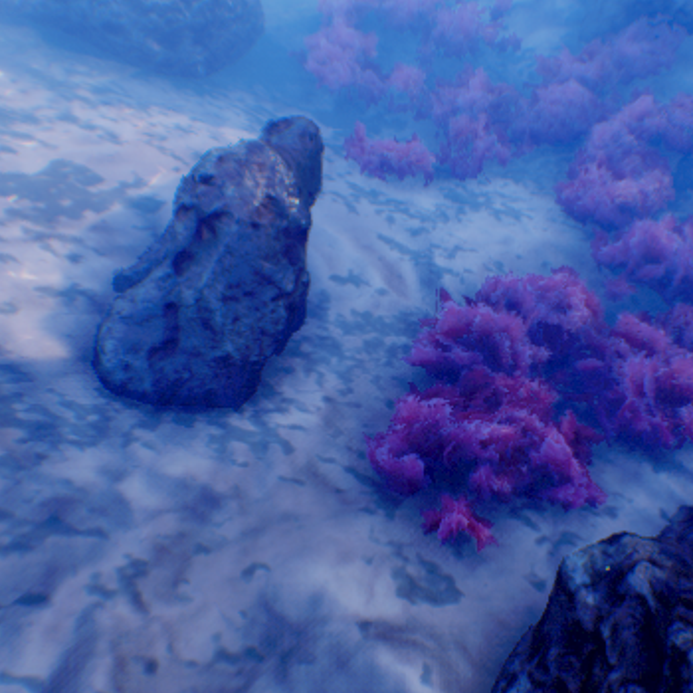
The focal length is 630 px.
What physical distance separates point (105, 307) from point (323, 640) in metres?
3.82

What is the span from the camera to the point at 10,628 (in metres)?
3.34

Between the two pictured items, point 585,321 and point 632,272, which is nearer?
point 585,321

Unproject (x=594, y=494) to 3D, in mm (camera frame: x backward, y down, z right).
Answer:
(-4703, 1176, 1980)

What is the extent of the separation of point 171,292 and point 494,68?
30.7 ft

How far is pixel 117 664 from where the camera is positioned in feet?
10.6

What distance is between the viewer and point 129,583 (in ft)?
12.1

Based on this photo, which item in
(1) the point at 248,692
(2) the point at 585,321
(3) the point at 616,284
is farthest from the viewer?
(3) the point at 616,284

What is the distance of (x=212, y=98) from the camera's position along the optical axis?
421 inches

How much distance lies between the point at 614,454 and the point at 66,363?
15.0 ft

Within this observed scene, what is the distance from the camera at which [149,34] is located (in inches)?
420

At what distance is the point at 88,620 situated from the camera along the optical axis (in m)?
3.44

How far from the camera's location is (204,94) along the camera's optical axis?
35.2 ft

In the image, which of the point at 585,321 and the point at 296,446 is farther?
the point at 585,321

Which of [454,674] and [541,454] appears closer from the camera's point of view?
[454,674]

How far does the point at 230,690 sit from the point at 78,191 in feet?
19.5

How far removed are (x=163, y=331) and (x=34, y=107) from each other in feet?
16.7

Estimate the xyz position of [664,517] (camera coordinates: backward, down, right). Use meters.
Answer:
(-4.58, 1.35, 2.51)

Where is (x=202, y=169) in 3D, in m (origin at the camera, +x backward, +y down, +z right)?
(-5.23, -1.34, -1.04)

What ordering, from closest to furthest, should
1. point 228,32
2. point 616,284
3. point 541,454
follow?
point 541,454 < point 616,284 < point 228,32

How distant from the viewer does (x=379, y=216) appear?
8483 mm

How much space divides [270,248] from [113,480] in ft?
6.93

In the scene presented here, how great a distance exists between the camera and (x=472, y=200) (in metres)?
9.23
